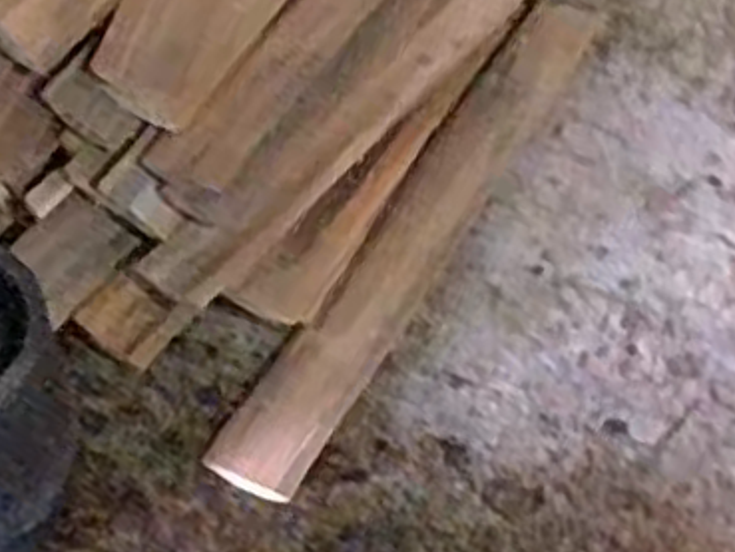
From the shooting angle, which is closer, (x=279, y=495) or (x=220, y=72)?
(x=279, y=495)

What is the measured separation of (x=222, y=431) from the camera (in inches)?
20.89

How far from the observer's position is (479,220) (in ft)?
2.015

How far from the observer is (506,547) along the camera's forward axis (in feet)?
1.678

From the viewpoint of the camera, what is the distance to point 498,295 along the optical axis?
0.587 m

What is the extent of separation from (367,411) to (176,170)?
0.462 feet

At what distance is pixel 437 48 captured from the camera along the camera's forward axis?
63.2cm

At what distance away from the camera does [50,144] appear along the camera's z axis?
0.567 meters

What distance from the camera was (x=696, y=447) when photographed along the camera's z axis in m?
0.542

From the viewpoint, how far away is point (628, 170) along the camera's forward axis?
0.641 metres

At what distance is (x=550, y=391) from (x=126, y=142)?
225 mm

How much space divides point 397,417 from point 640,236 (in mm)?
164

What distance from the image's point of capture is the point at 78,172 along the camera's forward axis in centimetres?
57.0

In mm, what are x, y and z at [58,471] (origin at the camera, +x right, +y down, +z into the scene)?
(-125, 78, 500)

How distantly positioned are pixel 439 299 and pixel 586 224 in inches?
3.66

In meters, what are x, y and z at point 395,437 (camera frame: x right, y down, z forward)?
(0.012, 0.069, 0.536)

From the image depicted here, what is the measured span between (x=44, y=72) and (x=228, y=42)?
9.1 centimetres

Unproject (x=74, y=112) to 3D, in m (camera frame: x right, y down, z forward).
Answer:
(-0.137, -0.076, 0.566)

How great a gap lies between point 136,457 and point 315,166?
157 mm
